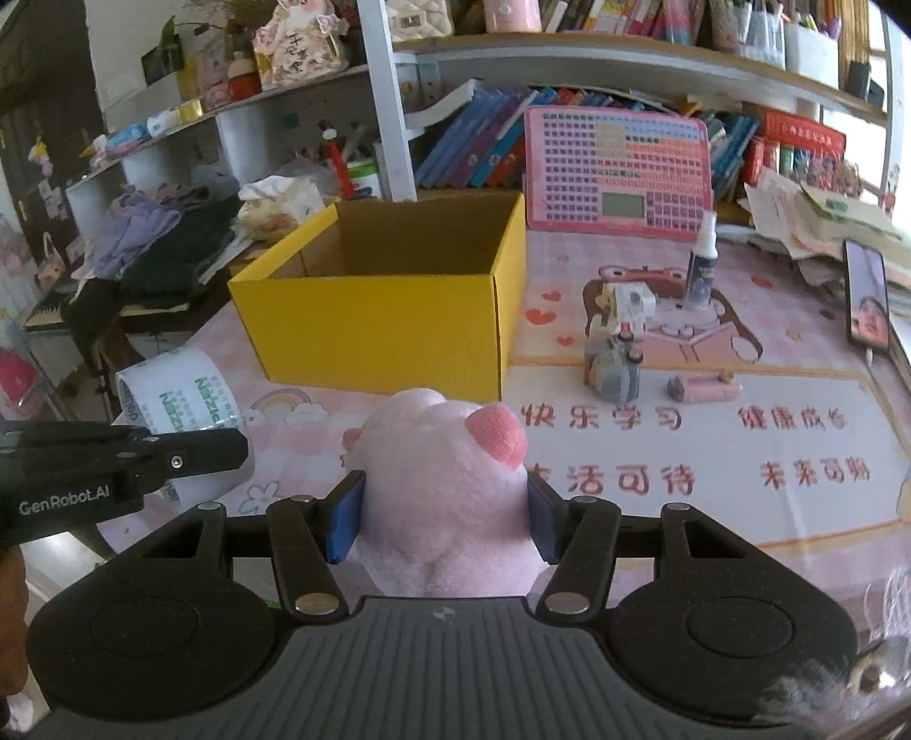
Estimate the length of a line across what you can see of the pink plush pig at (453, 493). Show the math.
Physical size ≈ 4.7 cm
Endpoints: (363, 506), (526, 484)
Size in the image = sqrt((526 - 363)^2 + (506 - 484)^2) = 164 px
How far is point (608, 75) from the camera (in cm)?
64.6
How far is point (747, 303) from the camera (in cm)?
43.4
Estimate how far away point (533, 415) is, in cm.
34.0
